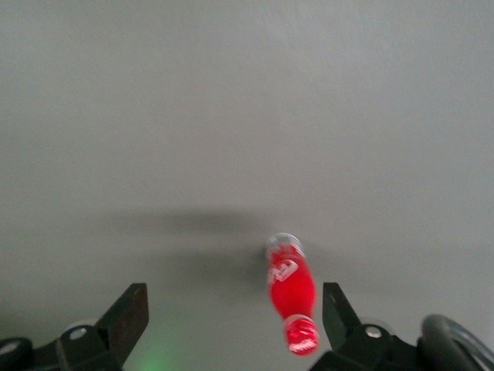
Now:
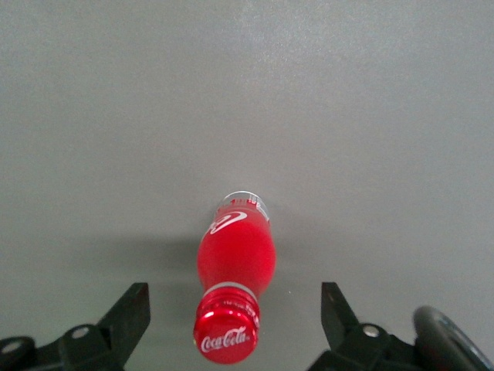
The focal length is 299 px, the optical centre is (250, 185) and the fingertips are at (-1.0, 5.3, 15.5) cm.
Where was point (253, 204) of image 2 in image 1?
[295, 248]
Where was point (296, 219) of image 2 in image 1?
[323, 250]
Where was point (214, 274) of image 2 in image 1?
[288, 310]
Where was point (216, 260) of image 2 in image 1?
[287, 300]
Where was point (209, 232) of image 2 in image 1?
[275, 277]
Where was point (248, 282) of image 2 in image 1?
[306, 311]
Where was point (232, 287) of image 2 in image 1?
[300, 318]
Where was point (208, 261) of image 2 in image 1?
[282, 301]
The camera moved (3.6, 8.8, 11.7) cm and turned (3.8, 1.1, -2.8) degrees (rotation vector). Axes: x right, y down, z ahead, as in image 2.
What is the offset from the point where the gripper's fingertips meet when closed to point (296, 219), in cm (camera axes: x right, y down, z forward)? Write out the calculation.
Same point in image 1: (323, 250)
Lens distortion: small
Corrected for the turn = (323, 250) rotated by (-3.8, -1.1, 2.8) degrees = (314, 274)
Shift in y = 274 − 219 = 55 px
Pixels from centre = 274 − 185 = 89 px
Depth = (focal length × move down − pixels from centre × move ahead) ÷ shift = (299 × 8.8 − 89 × 11.7) ÷ 55 = (2631.2 − 1041.3) ÷ 55 = 1589.9 ÷ 55 = 28.9 cm
Right of the camera = (x − centre x) × depth ÷ focal length = (296 − 250) × 28.9 ÷ 299 = 4.4 cm
Down from the camera = (y − centre y) × depth ÷ focal length = (219 − 185) × 28.9 ÷ 299 = 3.3 cm
From the fingertips = (right, down, depth) − fingertips = (4.4, 3.3, 28.9) − (-1.0, 5.3, 15.5) = (5.4, -2.0, 13.4) cm
Would closing now pinch that exact spot? no
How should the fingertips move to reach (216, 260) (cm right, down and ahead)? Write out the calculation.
Same point in image 1: (287, 300)
Lens distortion: small
Corrected for the turn = (287, 300) rotated by (-3.8, -1.1, 2.8) degrees = (276, 325)
Shift in y = 325 − 260 = 65 px
Pixels from centre = 325 − 185 = 140 px
Depth = (focal length × move down − pixels from centre × move ahead) ÷ shift = (299 × 8.8 − 140 × 11.7) ÷ 65 = (2631.2 − 1638) ÷ 65 = 993.2 ÷ 65 = 15.3 cm
Right of the camera = (x − centre x) × depth ÷ focal length = (216 − 250) × 15.3 ÷ 299 = -1.7 cm
Down from the camera = (y − centre y) × depth ÷ focal length = (260 − 185) × 15.3 ÷ 299 = 3.8 cm
From the fingertips = (right, down, depth) − fingertips = (-1.7, 3.8, 15.3) − (-1.0, 5.3, 15.5) = (-0.7, -1.5, -0.2) cm
Would closing now pinch that exact spot? maybe
